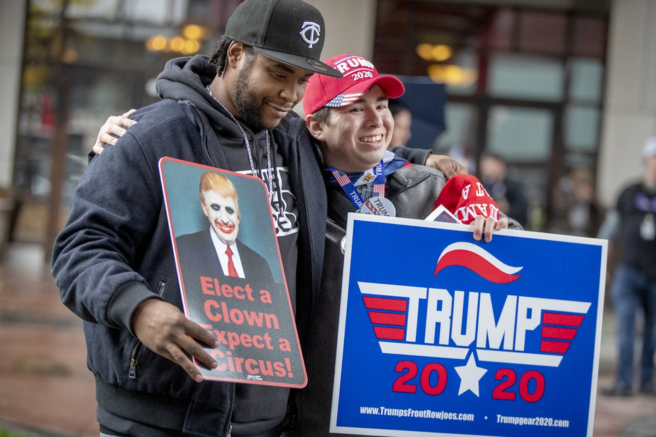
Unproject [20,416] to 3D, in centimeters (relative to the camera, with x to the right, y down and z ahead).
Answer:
(-210, 135, 536)

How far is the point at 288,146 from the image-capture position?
2.49 m

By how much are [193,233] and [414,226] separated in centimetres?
73

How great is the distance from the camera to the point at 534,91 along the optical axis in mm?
11734

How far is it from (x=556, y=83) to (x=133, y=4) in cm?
647

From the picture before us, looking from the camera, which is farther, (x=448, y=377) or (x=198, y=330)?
(x=448, y=377)

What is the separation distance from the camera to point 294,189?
7.95ft

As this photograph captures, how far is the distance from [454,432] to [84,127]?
10.9 m

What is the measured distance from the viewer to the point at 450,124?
11.7m

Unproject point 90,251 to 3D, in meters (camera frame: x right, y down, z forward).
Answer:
(-0.59, 0.08, 1.95)

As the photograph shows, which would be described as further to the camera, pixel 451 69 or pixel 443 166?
pixel 451 69

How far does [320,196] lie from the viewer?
8.13ft

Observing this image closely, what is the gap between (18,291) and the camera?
9.86 metres

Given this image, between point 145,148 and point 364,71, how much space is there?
0.87 meters

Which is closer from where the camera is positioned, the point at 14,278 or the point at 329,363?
the point at 329,363

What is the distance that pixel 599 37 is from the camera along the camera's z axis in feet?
38.2

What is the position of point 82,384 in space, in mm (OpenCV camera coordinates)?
(-1994, 1354, 6379)

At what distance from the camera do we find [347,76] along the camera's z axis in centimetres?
262

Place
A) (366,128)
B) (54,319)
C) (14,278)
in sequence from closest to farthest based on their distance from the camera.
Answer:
(366,128), (54,319), (14,278)

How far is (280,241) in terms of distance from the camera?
229cm

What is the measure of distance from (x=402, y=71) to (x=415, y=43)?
0.44 metres

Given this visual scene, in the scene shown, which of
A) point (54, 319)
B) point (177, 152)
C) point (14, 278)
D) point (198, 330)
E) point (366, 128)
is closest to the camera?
point (198, 330)

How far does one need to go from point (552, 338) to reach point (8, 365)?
549cm
